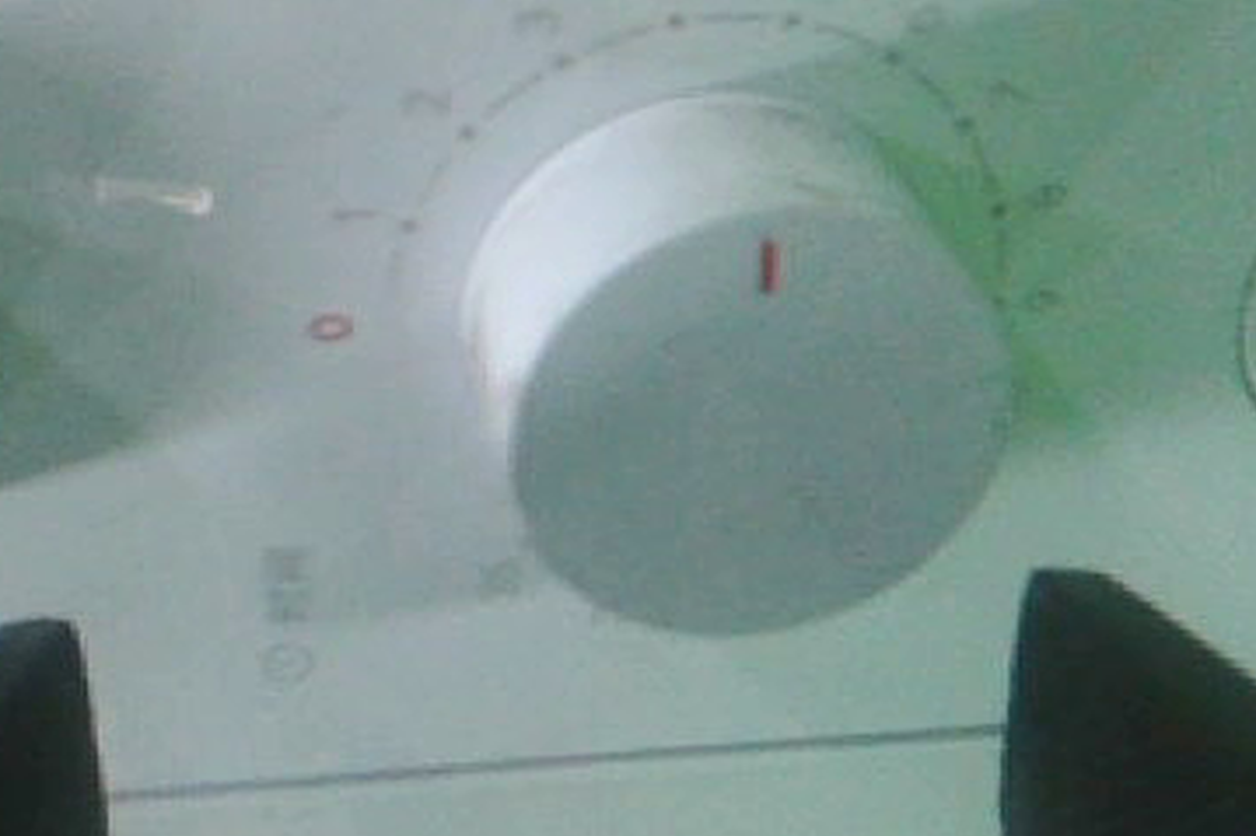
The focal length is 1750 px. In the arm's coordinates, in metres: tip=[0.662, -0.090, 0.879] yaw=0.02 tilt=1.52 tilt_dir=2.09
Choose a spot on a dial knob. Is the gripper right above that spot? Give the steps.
Dial knob: pixel (736, 365)
Going straight down, the gripper lands at: (510, 718)
Gap right in the image ≈ 0.018 m
Gap up in the image ≈ 0.018 m
Image right, in the arm's axes = (cos(yaw), sin(yaw)) = (cos(0.02), sin(0.02)) = (1.000, 0.020)
Image up, in the arm's axes = (-sin(yaw), cos(yaw)) = (-0.020, 1.000)
Move = gap right × image right + gap up × image up = 0.018 × (1.000, 0.020) + 0.018 × (-0.020, 1.000) = (0.018, 0.018) m
New position = tip + move = (0.662, -0.090) + (0.018, 0.018) = (0.680, -0.072) m
Distance to move = √(0.018² + 0.018²) = 0.025 m
Lined up (within 0.02 m)? 0.025 ≥ 0.02, so no
